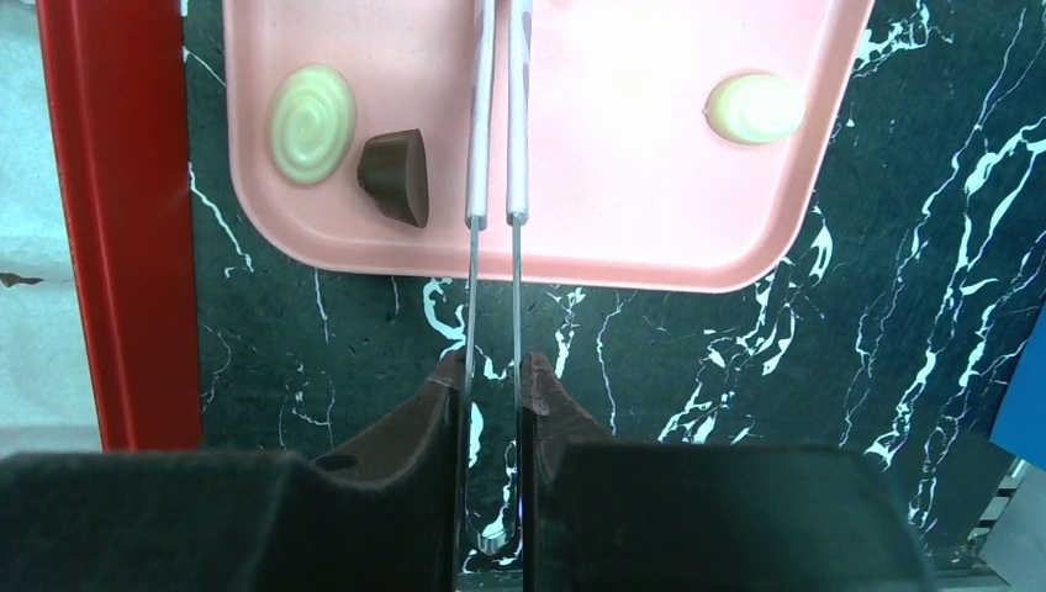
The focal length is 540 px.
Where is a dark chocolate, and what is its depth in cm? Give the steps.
Location: (390, 172)
Endpoints: (389, 133), (395, 218)
Span in pixels = √((395 - 389)² + (218 - 133)²) = 85 px
Actual span ≈ 2.7 cm
Depth = focal length · actual span / span in pixels = 540 · 2.7 / 85 = 17.2 cm
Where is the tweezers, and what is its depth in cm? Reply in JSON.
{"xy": [491, 542], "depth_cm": 27.4}
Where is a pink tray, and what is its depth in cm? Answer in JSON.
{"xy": [670, 206], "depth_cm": 22.2}
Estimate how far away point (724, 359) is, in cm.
26.4
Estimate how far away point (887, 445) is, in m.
0.318
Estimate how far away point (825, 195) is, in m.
0.242
